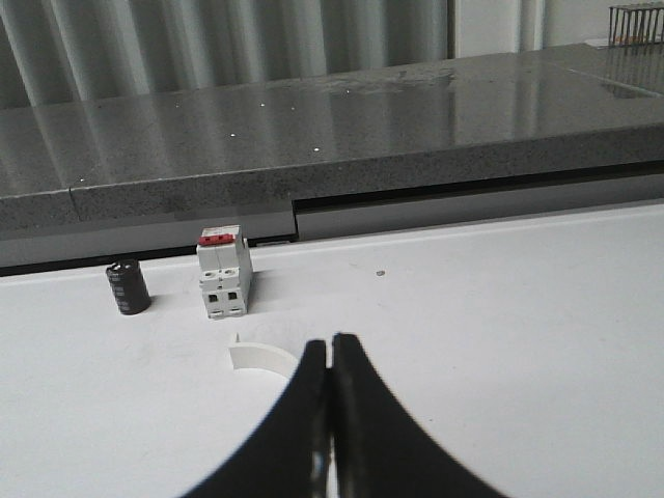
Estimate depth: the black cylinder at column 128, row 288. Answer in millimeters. The camera is 481 mm from the black cylinder at column 128, row 288.
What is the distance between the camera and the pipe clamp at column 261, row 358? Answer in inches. Depth: 15.6 in.
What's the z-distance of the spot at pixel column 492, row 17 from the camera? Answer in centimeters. Maybe 106.7 cm.
